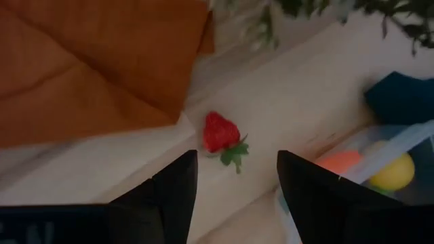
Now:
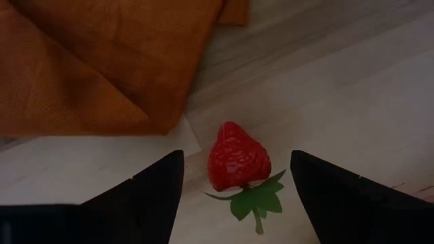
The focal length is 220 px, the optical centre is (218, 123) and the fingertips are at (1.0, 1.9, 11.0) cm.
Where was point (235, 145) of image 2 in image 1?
[218, 125]
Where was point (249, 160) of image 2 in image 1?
[227, 133]
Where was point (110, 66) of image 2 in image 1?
[135, 87]
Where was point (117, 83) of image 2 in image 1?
[141, 98]
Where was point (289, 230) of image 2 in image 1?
[256, 170]
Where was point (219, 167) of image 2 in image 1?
[210, 138]
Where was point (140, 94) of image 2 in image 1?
[156, 102]
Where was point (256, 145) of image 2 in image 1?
[230, 123]
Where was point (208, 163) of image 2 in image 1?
[203, 137]
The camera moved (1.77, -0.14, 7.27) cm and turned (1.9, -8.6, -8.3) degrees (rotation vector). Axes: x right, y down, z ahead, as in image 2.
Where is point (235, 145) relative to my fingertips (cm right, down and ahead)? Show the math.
Same point in image 1: (218, 125)
Lens distortion: small
Corrected for the turn = (218, 125) rotated by (-1.9, 8.6, 8.3) degrees = (250, 135)
Disparity in x = 250 - 235 = 15 px
Pixels from centre = 250 - 218 = 32 px
Depth = (focal length * move right - pixels from centre * move ahead) / disparity = (220 * 1.77 - 32 * 7.27) / 15 = (389.4 - 232.64) / 15 = 156.76 / 15 = 10.5 cm
Right of the camera = (x - centre x) * depth / focal length = (235 - 218) * 10.5 / 220 = 0.8 cm
Down from the camera = (y - centre y) * depth / focal length = (145 - 123) * 10.5 / 220 = 1.1 cm
From the fingertips = (right, down, depth) - fingertips = (0.8, 1.1, 10.5) - (1.0, 1.9, 11.0) = (-0.2, -0.8, -0.5) cm
Between the fingers? maybe
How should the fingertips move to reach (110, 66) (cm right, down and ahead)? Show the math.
Same point in image 1: (135, 87)
Lens distortion: small
Corrected for the turn = (135, 87) rotated by (-1.9, 8.6, 8.3) degrees = (176, 87)
Disparity in x = 176 - 110 = 66 px
Pixels from centre = 176 - 218 = -42 px
Depth = (focal length * move right - pixels from centre * move ahead) / disparity = (220 * 1.77 - (-42) * 7.27) / 66 = (389.4 - (-305.34)) / 66 = 694.74 / 66 = 10.5 cm
Right of the camera = (x - centre x) * depth / focal length = (110 - 218) * 10.5 / 220 = -5.2 cm
Down from the camera = (y - centre y) * depth / focal length = (66 - 123) * 10.5 / 220 = -2.7 cm
From the fingertips = (right, down, depth) - fingertips = (-5.2, -2.7, 10.5) - (1.0, 1.9, 11.0) = (-6.2, -4.6, -0.5) cm
Between the fingers? no
